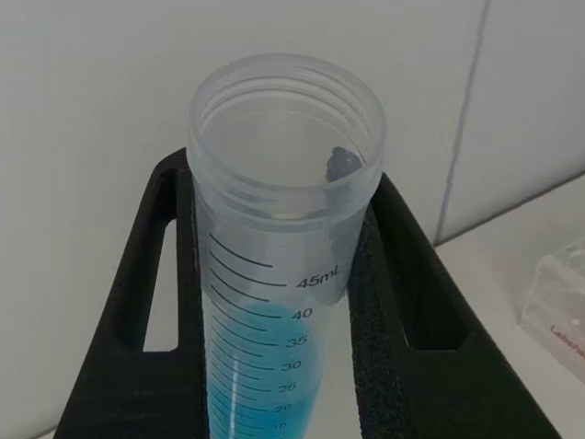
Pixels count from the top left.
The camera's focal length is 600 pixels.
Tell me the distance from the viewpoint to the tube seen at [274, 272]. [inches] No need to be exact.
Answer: Roughly 4in.
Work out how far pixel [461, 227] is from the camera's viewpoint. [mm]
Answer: I'd say 584mm.
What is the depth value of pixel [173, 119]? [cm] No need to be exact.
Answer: Approximately 33cm.
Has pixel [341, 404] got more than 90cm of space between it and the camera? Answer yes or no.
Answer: No.
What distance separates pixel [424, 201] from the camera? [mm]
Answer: Estimated at 523mm.
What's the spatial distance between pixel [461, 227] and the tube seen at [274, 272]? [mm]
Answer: That's roughly 501mm.
